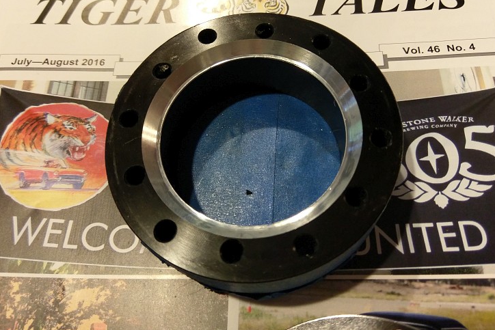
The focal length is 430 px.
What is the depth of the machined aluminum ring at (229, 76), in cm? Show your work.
Opposite edges: (104, 149), (403, 149)
Actual size ≈ 9.4 cm
Size in pixels = 403 - 104 = 299 px
Depth = focal length × actual size / size in pixels = 430 × 9.4 / 299 = 13.5 cm
